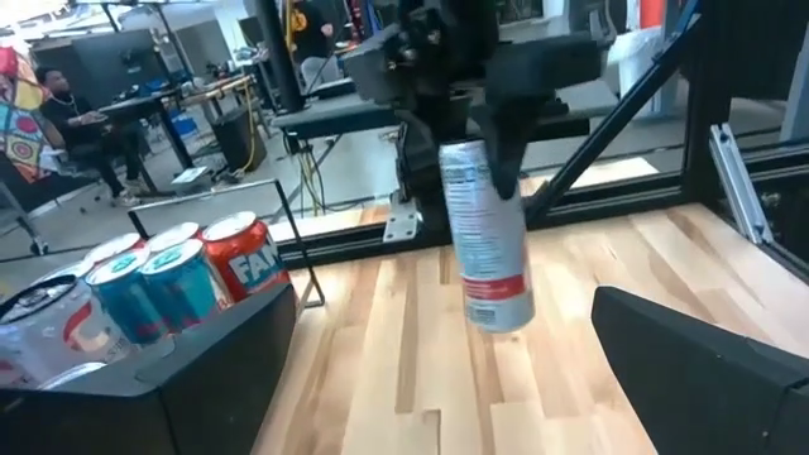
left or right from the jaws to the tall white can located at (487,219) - right
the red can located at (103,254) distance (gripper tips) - 43.4 centimeters
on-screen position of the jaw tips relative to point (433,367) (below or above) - above
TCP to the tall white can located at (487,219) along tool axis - 19.1 centimeters
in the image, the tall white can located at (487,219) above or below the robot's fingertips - above
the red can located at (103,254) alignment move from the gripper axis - left by 31.7 centimeters / down by 10.5 centimeters
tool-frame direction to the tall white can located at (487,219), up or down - down
